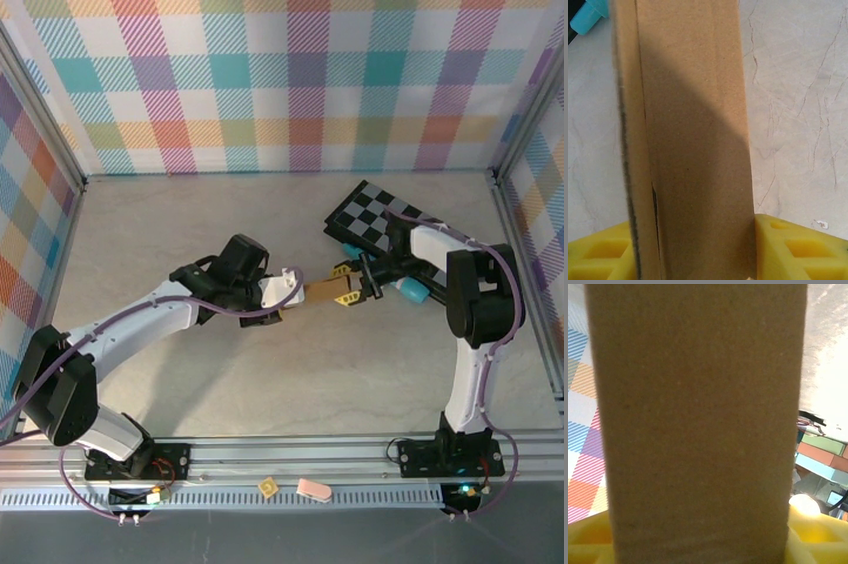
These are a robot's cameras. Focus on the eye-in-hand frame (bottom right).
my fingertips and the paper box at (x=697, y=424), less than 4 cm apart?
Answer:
Nope
